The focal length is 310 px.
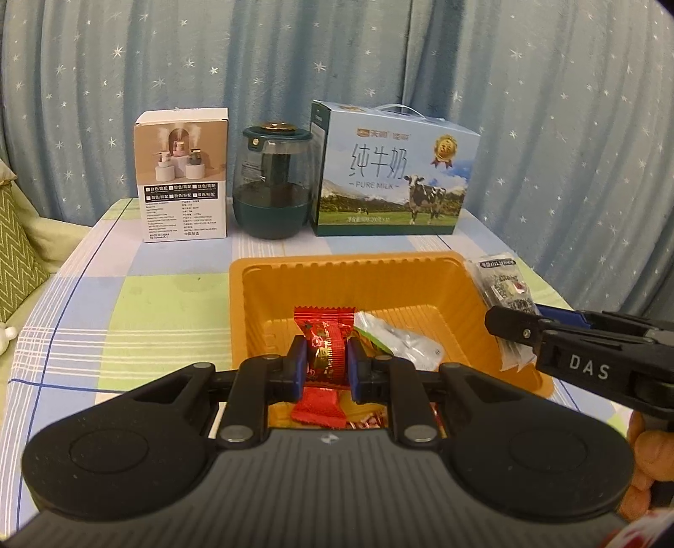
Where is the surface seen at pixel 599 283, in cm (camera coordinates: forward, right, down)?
(82.1, 97.6, 6.0)

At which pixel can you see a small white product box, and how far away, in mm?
(183, 177), 393 mm

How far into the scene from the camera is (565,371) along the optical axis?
0.10m

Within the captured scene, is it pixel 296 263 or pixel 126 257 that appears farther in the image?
pixel 126 257

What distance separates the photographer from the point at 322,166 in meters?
0.45

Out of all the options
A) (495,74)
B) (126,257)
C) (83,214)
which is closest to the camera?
(126,257)

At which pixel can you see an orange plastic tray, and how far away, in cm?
(269, 303), 32.5 cm

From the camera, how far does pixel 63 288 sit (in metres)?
0.31

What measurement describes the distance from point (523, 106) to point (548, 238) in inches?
15.82

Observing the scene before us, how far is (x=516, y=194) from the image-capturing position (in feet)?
2.39

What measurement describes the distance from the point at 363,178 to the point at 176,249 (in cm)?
30.1

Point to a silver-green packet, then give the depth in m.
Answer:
[400,337], 0.302 m

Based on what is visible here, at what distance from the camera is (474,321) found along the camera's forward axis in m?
0.33

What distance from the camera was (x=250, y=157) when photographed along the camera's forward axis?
40.1cm

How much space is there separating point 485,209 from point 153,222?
29.68 inches

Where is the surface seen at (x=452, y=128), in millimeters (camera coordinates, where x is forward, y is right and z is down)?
(463, 207, -233)

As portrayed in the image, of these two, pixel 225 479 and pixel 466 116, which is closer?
pixel 225 479

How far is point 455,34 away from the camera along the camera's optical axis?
0.51 m

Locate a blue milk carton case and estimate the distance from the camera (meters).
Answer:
[391,172], 0.474 meters

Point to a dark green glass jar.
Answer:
(273, 181)

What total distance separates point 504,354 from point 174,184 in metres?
0.43

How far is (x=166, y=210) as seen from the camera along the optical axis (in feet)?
1.34
